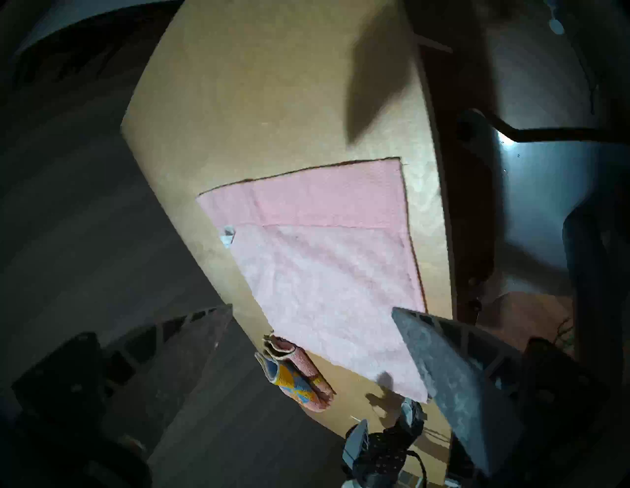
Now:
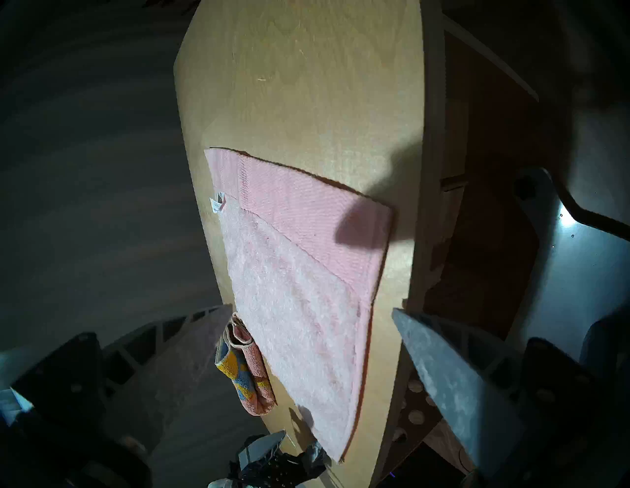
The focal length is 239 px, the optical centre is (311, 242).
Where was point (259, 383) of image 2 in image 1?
[315, 381]
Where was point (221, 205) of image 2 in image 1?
[231, 237]
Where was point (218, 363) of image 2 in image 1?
[273, 380]
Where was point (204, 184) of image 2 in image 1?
[199, 227]
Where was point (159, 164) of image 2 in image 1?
[123, 226]
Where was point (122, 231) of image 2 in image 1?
[112, 304]
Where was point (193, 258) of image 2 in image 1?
[189, 303]
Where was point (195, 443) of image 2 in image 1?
[260, 475]
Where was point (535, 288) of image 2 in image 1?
[503, 210]
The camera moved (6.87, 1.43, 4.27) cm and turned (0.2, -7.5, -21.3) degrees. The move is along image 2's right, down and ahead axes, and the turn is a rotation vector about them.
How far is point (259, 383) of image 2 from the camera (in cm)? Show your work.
Match in image 1: (315, 381)
Lens distortion: too large to triangulate
Estimated depth: about 46.8 cm
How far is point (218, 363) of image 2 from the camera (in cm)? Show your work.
Match in image 1: (273, 380)
Lens distortion: too large to triangulate
Estimated depth: about 44.9 cm
